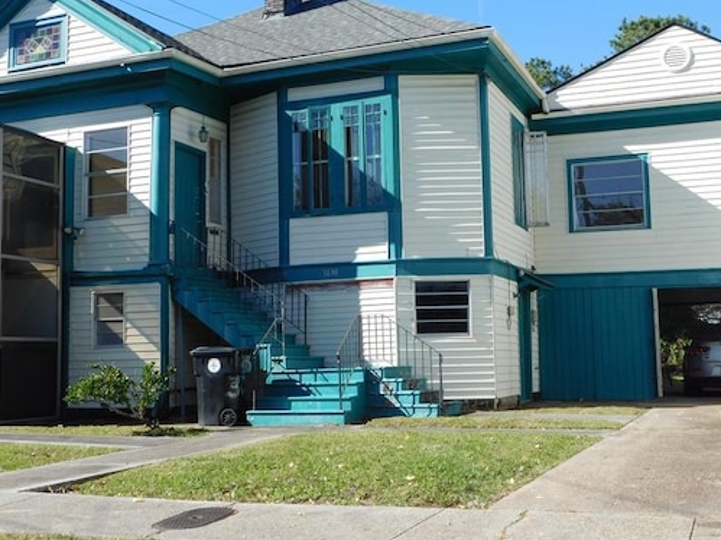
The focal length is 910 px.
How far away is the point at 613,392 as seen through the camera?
1846 cm

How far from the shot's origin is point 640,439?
1074cm

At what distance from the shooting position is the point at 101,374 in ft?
43.1

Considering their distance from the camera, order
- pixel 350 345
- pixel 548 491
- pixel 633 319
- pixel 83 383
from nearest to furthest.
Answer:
pixel 548 491, pixel 83 383, pixel 350 345, pixel 633 319

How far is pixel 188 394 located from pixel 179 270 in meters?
2.26

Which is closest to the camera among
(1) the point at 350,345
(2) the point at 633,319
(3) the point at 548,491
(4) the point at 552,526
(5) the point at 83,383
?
(4) the point at 552,526

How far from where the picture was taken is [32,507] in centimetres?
730

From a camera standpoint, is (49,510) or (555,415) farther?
(555,415)

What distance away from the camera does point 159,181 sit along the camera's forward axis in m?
15.9

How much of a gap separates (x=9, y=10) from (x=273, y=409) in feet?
31.4

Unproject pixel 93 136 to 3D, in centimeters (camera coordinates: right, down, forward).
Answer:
(-495, -248, 1682)

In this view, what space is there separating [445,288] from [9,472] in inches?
332

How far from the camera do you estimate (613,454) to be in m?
9.50

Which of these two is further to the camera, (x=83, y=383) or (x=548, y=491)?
(x=83, y=383)

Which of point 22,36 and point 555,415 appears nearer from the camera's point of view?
point 555,415

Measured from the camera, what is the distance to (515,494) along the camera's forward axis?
7305 millimetres

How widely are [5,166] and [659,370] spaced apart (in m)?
13.0

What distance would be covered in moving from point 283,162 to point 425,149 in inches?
104

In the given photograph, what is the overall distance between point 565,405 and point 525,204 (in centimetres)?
407

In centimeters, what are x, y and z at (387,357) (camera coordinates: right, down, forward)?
(47, 148, 1545)

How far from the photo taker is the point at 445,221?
51.7ft

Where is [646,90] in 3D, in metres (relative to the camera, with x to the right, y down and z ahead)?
(5.89, -3.71, 18.68)

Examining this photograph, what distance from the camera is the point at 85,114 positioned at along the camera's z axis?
16.9m
